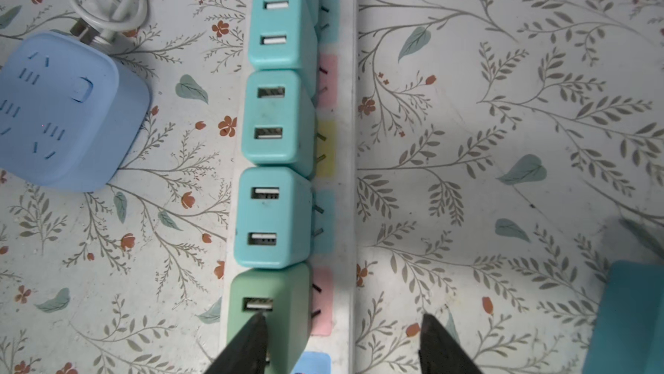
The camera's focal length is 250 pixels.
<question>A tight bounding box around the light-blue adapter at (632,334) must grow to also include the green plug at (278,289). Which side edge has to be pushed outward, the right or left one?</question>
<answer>Left</answer>
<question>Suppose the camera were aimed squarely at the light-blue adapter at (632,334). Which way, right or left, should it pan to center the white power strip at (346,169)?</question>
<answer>Left</answer>
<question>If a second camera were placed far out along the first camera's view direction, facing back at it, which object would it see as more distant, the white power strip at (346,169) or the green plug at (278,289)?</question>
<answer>The green plug</answer>
